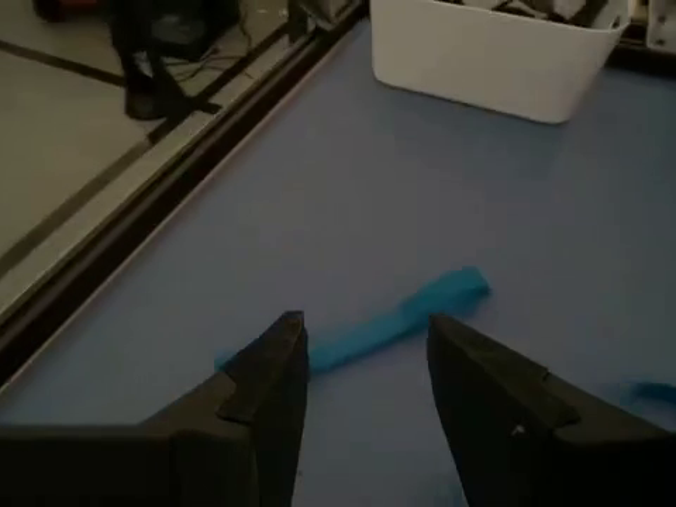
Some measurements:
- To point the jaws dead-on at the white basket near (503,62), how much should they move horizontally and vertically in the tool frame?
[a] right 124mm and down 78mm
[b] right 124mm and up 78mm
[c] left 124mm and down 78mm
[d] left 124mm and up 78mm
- [b] right 124mm and up 78mm
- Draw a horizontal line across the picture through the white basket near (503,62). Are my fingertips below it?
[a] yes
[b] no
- [a] yes
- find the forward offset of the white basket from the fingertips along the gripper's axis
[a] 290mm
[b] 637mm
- [a] 290mm
